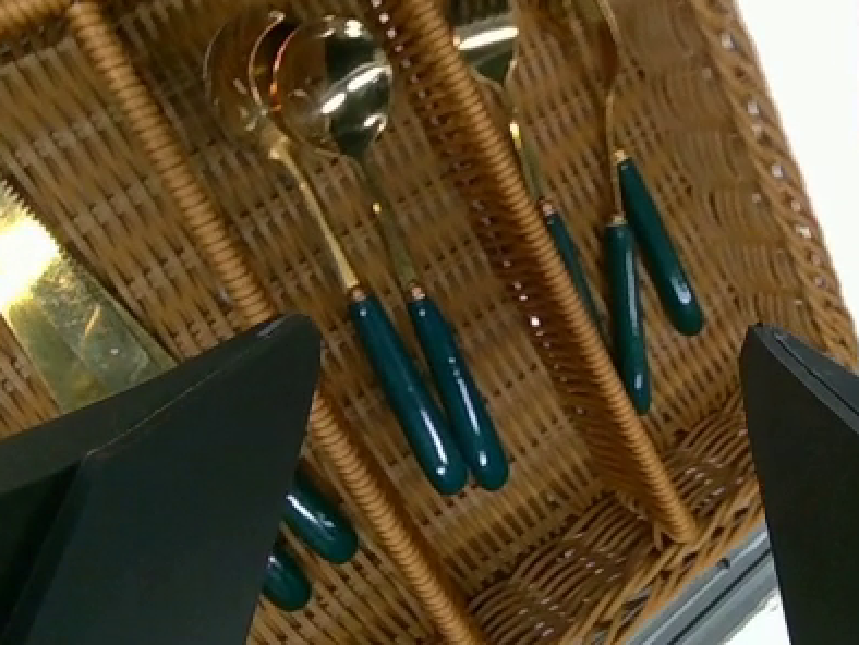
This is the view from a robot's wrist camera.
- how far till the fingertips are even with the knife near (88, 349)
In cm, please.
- Around 5.8 cm to go.
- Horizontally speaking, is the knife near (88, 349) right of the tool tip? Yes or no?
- No
